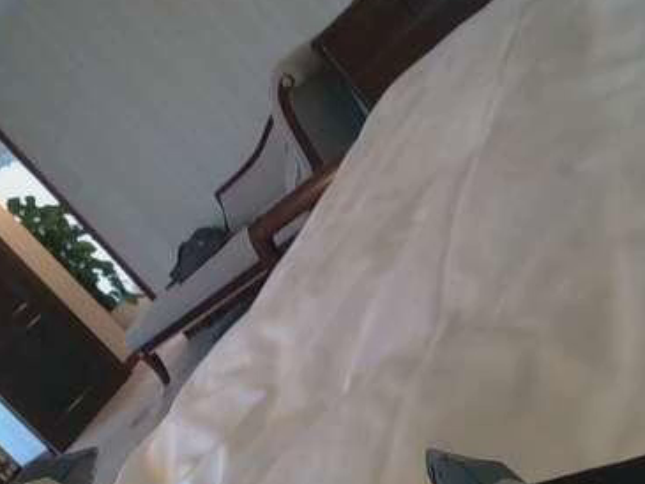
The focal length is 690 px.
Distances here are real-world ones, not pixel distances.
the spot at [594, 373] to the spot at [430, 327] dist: 0.134 m.
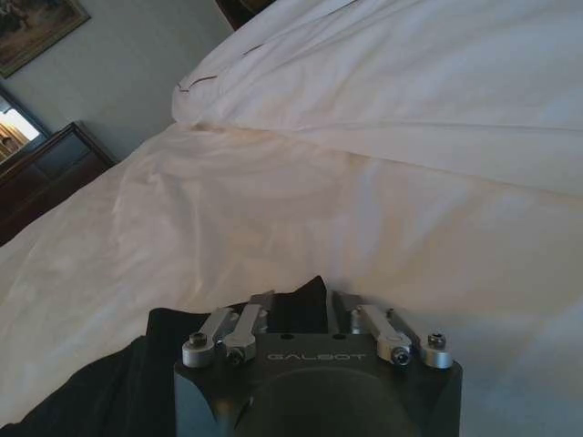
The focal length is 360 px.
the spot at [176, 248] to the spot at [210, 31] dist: 3.294 m.
